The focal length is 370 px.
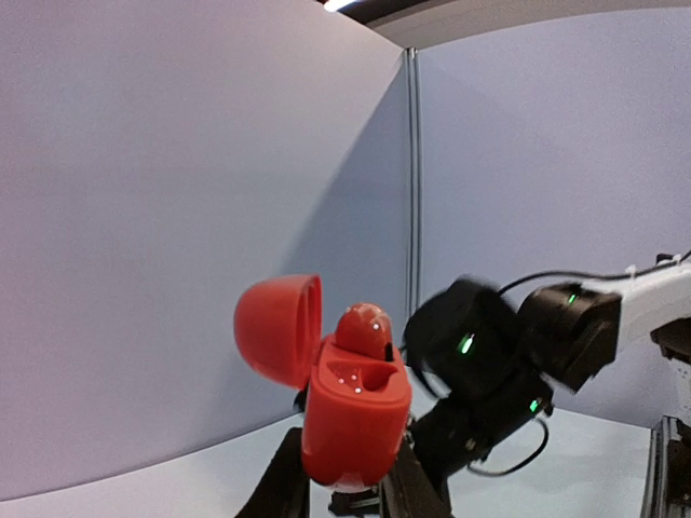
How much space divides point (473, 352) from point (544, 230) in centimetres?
68.6

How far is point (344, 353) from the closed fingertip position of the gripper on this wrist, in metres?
0.034

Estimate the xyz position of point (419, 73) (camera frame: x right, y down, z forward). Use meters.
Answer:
(0.223, -0.521, 0.968)

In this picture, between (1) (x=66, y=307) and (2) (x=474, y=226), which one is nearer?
(1) (x=66, y=307)

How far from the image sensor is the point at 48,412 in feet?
1.335

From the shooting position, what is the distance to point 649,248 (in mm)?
589

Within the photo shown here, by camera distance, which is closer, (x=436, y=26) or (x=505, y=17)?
(x=505, y=17)

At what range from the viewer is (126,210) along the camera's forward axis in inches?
19.37

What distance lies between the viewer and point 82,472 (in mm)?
439

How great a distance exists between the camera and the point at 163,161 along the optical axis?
0.526m

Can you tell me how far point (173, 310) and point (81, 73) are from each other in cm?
40.8

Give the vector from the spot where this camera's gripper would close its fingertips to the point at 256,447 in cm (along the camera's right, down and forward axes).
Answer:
(-16.6, 31.9, 53.2)

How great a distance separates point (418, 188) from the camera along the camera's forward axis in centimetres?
100.7

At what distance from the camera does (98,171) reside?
45.3 cm

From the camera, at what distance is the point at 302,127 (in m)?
0.720

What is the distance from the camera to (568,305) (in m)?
0.235

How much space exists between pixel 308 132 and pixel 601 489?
34.42 inches

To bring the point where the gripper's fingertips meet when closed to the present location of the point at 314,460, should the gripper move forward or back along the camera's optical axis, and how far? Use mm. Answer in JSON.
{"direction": "back", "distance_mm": 29}

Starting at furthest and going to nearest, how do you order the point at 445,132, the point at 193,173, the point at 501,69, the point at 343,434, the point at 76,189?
1. the point at 445,132
2. the point at 501,69
3. the point at 193,173
4. the point at 76,189
5. the point at 343,434

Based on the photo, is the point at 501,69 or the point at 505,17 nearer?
the point at 501,69

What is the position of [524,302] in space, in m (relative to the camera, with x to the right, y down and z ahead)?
(0.150, 0.041, 0.278)

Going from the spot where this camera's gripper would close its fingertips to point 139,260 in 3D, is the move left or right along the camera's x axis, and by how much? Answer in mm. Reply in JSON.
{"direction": "left", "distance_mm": 318}

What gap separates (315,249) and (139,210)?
0.376 meters

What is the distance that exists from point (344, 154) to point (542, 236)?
49.9cm

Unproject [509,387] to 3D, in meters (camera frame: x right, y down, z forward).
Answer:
(0.116, 0.095, 0.228)

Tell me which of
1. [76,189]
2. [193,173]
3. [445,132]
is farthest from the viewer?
[445,132]

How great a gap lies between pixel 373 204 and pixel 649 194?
651 mm
